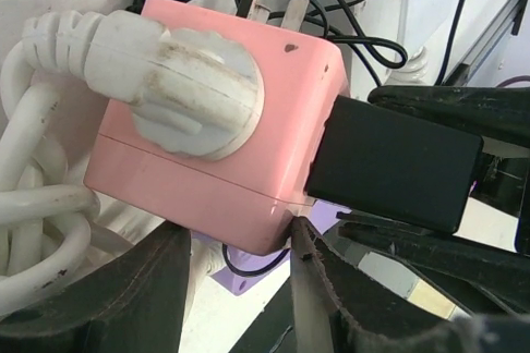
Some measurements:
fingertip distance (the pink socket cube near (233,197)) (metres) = 0.027
